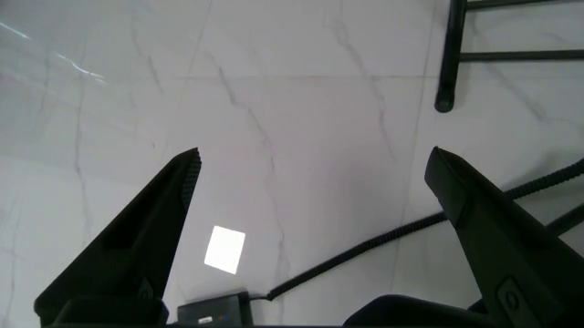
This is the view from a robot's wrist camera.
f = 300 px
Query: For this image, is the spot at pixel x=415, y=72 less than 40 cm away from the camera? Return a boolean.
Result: False
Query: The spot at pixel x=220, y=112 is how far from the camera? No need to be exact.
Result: 94 cm.
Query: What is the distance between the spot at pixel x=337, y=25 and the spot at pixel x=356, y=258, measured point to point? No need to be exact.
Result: 65 cm.
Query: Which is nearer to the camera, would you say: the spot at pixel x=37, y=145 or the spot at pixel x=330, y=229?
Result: The spot at pixel x=330, y=229.
